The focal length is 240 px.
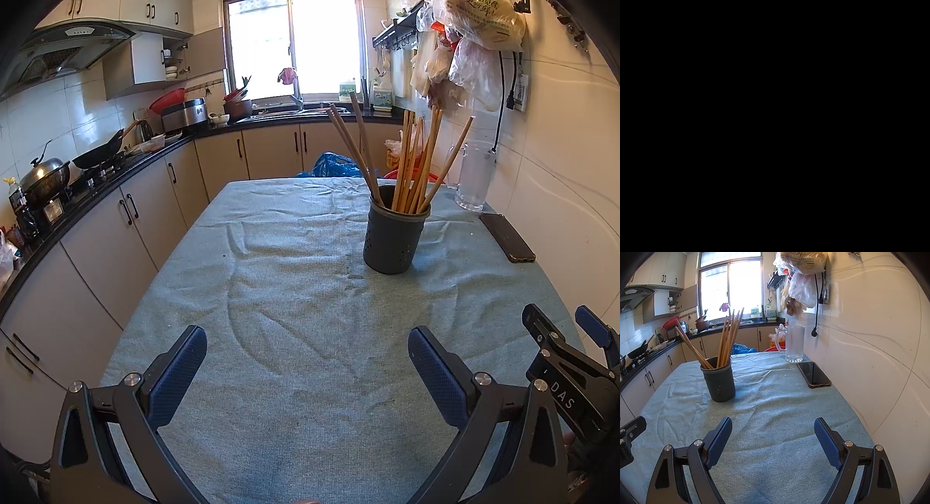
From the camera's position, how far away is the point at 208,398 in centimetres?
19.3

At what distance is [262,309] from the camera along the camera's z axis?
0.283 metres

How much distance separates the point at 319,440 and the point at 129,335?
270 mm

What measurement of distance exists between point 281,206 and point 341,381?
367 mm

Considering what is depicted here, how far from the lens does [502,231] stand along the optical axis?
37.3cm

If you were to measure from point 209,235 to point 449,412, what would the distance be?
0.440 meters

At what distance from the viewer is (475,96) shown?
451 mm

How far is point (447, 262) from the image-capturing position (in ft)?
1.081

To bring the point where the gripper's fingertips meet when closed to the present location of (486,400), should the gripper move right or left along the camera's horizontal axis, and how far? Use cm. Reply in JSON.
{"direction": "right", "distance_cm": 5.9}

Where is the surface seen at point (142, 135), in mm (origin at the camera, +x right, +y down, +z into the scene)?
(-1188, -879, 1237)

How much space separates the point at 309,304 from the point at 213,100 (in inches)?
80.73

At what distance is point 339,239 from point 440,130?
3.146ft

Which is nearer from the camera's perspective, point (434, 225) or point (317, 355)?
point (317, 355)

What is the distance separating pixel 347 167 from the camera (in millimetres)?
861

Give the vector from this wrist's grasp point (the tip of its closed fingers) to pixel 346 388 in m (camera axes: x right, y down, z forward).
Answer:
(0.037, 0.091, 0.073)

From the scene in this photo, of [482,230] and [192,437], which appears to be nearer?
[192,437]

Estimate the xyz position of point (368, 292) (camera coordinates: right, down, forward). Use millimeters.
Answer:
(78, 45, 297)

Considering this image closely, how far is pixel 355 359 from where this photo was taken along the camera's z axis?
227 millimetres

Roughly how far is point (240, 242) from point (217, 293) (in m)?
0.114

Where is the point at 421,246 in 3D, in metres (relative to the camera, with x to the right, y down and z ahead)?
(0.188, -0.020, 0.364)

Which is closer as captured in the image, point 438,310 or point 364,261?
point 438,310

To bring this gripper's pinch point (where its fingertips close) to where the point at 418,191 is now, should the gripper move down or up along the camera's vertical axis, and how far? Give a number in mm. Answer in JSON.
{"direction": "up", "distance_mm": 121}

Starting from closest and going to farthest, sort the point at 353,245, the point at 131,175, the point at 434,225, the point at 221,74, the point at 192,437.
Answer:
the point at 192,437
the point at 353,245
the point at 434,225
the point at 131,175
the point at 221,74

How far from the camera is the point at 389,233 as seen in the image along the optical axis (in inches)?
11.02

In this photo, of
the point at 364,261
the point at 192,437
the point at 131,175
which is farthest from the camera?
the point at 131,175

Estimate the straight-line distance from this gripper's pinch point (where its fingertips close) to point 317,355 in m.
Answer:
0.123

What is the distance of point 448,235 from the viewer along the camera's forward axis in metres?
0.386
